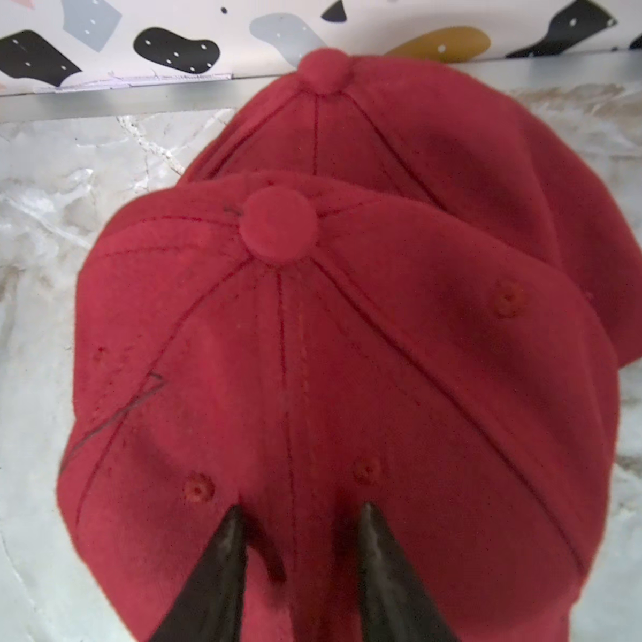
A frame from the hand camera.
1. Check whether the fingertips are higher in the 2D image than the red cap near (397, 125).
no
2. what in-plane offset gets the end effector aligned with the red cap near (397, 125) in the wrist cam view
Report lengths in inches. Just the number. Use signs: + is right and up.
(1.0, 3.5)
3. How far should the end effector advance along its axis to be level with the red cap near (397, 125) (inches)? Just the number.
2.1
